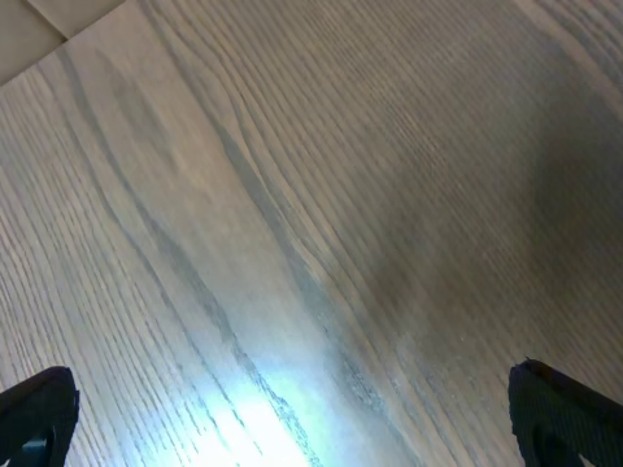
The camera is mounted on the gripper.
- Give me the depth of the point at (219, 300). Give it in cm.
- 23.9 centimeters
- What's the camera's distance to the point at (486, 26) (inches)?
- 9.7 inches
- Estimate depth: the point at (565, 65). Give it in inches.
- 9.3 inches
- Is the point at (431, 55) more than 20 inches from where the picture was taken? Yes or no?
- no
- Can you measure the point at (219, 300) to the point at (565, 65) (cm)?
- 23.4 centimeters
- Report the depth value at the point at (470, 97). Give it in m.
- 0.240 meters
